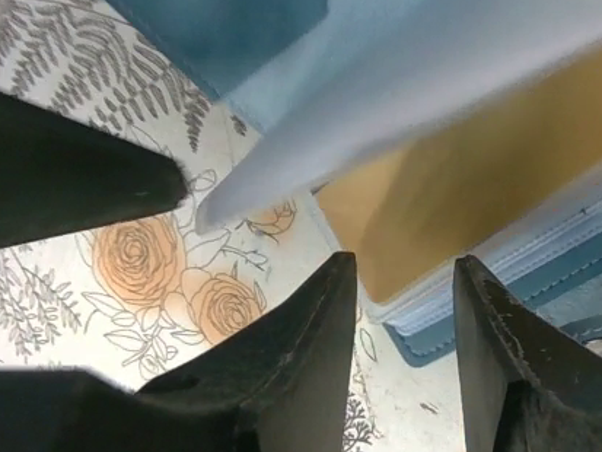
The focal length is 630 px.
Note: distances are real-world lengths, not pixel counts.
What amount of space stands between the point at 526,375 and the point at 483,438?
23 millimetres

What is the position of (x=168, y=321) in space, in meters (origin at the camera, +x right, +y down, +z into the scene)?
(-0.044, 0.033, 0.230)

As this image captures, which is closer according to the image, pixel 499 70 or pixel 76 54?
pixel 499 70

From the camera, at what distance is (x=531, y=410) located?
0.061 m

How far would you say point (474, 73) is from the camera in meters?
0.111

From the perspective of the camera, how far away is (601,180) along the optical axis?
134 mm

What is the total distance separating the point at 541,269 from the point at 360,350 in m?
0.063

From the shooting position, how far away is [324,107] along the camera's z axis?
138 mm

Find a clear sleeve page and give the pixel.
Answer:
(426, 54)

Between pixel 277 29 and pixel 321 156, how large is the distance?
50 millimetres

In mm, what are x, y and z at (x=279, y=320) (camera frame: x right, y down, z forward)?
(-3, 15, 104)

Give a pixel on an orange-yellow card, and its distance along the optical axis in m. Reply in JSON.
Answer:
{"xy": [497, 164], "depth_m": 0.138}

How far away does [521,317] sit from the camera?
0.099m

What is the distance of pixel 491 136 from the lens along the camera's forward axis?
0.448 ft

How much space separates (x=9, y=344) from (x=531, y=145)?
222 millimetres

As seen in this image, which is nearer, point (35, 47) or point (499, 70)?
point (499, 70)

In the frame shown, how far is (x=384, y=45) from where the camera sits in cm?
14.3

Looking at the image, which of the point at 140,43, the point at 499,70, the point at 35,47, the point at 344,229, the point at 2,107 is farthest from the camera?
the point at 35,47

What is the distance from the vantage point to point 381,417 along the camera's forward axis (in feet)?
0.640
